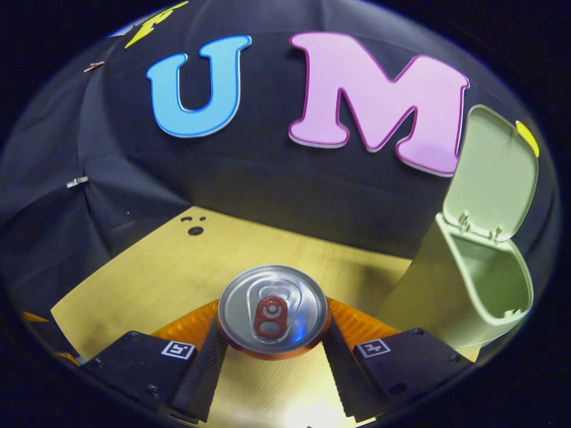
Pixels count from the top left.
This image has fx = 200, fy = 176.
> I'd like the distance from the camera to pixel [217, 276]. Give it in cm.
It's roughly 43.2 centimetres from the lens.
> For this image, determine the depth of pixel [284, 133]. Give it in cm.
I'd say 36.2 centimetres.
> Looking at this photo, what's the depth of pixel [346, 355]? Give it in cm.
About 6.0 centimetres from the camera.
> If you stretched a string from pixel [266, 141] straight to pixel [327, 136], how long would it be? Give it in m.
Approximately 0.132 metres.
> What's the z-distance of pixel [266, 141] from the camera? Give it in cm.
I'd say 38.8 centimetres.
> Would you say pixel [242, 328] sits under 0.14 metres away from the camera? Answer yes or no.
Yes.
